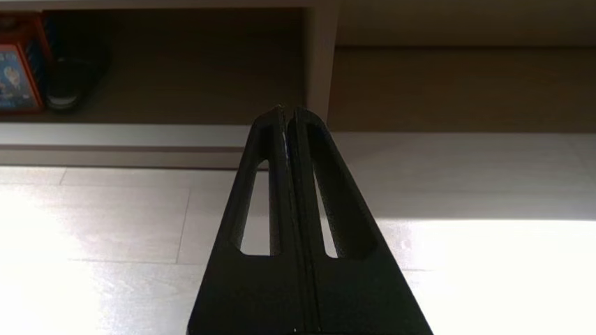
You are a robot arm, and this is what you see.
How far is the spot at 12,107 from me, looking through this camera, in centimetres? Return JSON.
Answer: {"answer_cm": 102.3}
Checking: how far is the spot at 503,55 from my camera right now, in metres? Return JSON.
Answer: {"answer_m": 1.379}
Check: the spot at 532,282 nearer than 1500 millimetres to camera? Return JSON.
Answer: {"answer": true}
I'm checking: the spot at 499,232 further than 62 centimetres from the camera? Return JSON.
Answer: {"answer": true}
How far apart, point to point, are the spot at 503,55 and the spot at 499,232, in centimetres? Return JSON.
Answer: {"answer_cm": 64.3}
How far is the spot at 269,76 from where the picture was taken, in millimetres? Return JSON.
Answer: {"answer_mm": 1169}
